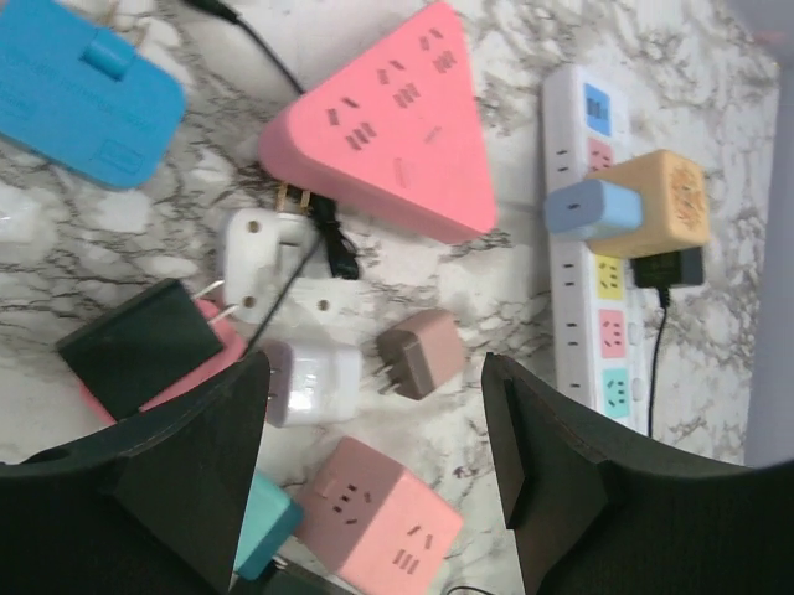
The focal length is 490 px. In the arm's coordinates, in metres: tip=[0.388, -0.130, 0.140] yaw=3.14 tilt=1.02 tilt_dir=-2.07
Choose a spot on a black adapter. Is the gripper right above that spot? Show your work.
Black adapter: at (142, 346)
Spot straight below the gripper: (250, 338)
Offset right in the picture ≈ -0.051 m
Offset up in the picture ≈ 0.002 m
Picture right, in the arm's axes = (cos(yaw), sin(yaw)) = (cos(3.14), sin(3.14)) = (-1.000, 0.002)
Picture up, in the arm's axes = (-sin(yaw), cos(yaw)) = (-0.002, -1.000)
Move = offset right × picture right + offset up × picture up = -0.051 × (-1.000, 0.002) + 0.002 × (-0.002, -1.000) = (0.051, -0.002) m
New position = tip + move = (0.388, -0.130) + (0.051, -0.002) = (0.439, -0.132) m
Distance to move = √(0.051² + (-0.002)²) = 0.051 m
Lined up (within 0.02 m)? 0.051 ≥ 0.02, so no
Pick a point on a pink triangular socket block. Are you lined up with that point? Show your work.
Pink triangular socket block: at (385, 139)
Spot straight below the gripper: (250, 338)
Offset right in the picture ≈ 0.055 m
Offset up in the picture ≈ 0.096 m
Picture right, in the arm's axes = (cos(yaw), sin(yaw)) = (cos(3.14), sin(3.14)) = (-1.000, 0.002)
Picture up, in the arm's axes = (-sin(yaw), cos(yaw)) = (-0.002, -1.000)
Move = offset right × picture right + offset up × picture up = 0.055 × (-1.000, 0.002) + 0.096 × (-0.002, -1.000) = (-0.055, -0.096) m
New position = tip + move = (0.388, -0.130) + (-0.055, -0.096) = (0.333, -0.226) m
Distance to move = √((-0.055)² + (-0.096)²) = 0.111 m
Lined up (within 0.02 m)? 0.111 ≥ 0.02, so no
